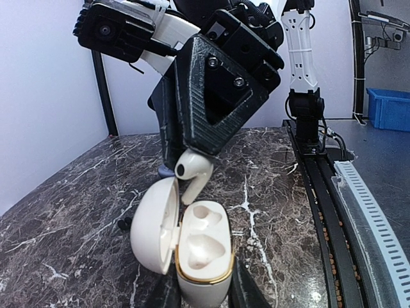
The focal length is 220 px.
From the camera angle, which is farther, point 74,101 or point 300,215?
point 74,101

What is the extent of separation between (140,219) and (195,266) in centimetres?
2.7

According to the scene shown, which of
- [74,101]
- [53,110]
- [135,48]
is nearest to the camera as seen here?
[135,48]

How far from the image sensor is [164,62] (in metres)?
0.16

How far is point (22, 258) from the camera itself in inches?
10.80

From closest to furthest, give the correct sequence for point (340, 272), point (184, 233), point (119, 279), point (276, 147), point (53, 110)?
point (184, 233)
point (340, 272)
point (119, 279)
point (276, 147)
point (53, 110)

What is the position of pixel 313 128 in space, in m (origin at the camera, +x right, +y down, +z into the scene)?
(0.290, -0.067, 0.510)

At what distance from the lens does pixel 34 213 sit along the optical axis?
1.322ft

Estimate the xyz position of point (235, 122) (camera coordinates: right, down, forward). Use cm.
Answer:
(2.0, -1.7, 11.7)

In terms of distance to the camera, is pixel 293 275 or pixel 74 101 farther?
pixel 74 101

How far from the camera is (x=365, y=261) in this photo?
20.2 centimetres

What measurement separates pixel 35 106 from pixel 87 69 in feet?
1.02

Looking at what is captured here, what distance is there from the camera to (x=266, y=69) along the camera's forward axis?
137 millimetres

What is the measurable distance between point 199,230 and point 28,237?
439 millimetres

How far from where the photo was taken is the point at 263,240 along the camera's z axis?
28.4 cm

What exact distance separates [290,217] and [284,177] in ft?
0.40

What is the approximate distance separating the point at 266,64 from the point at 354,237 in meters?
0.27

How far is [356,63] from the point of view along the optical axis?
23.10 inches

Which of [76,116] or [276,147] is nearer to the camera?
[276,147]

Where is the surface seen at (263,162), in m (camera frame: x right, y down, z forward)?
(0.148, 0.016, 0.495)

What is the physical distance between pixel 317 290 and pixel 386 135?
0.59 m

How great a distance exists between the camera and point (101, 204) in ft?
1.38

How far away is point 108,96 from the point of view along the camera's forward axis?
35.14 inches
